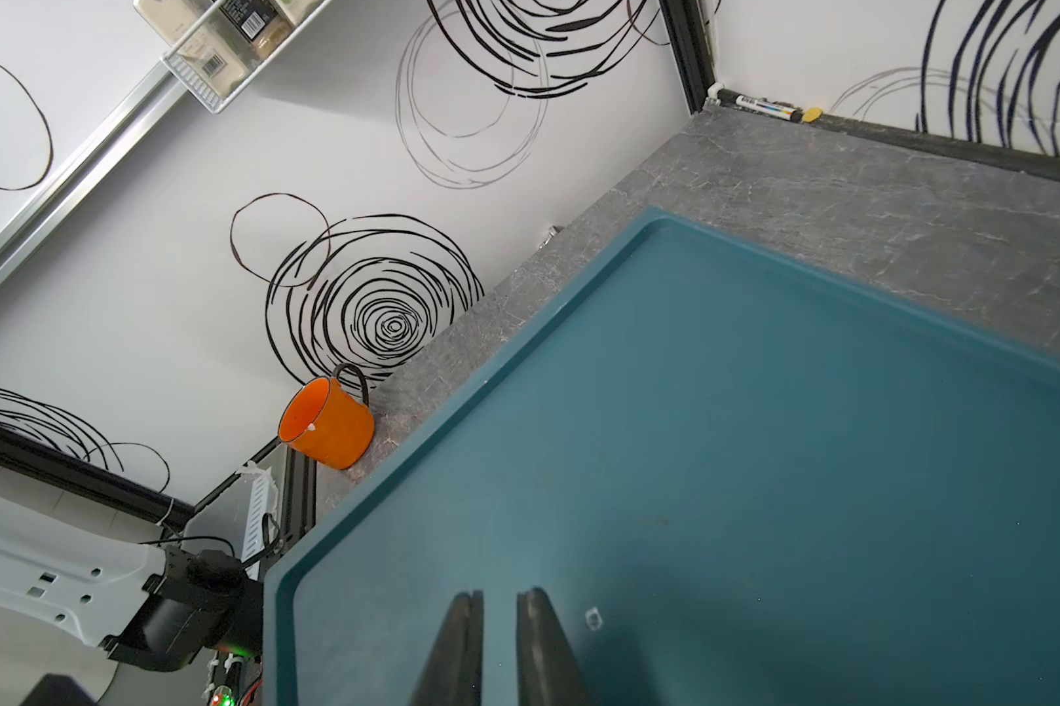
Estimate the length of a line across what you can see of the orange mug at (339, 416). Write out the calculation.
Real size ≈ 11.2 cm
Edges: (297, 392), (373, 435)
Size in pixels = √((373 − 297)² + (435 − 392)²) = 87 px
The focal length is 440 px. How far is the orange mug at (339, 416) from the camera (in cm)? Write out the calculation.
Distance = focal length × real size ÷ size in pixels = 440 × 11.2 ÷ 87 = 56.6 cm
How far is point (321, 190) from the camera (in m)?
0.552
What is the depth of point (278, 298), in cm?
60.7
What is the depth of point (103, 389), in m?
0.603
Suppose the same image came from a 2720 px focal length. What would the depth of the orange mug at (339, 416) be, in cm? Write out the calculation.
Distance = focal length × real size ÷ size in pixels = 2720 × 11.2 ÷ 87 = 350.2 cm
